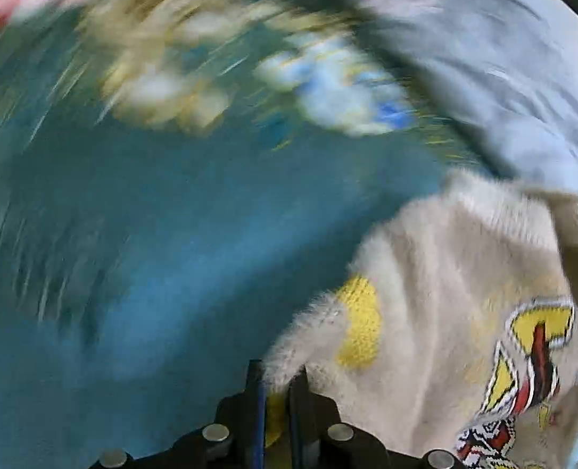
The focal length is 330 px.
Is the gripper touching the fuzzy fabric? Yes, the fuzzy fabric is between the gripper's fingers.
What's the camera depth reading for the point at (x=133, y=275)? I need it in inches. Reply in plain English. The depth is 6.2 in.
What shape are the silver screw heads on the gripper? Round
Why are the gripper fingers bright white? They aren't white, the gripper fingers are black.
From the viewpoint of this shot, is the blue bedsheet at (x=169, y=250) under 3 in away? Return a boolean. False
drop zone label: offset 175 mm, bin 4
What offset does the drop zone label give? 175 mm
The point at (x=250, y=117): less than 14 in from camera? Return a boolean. True
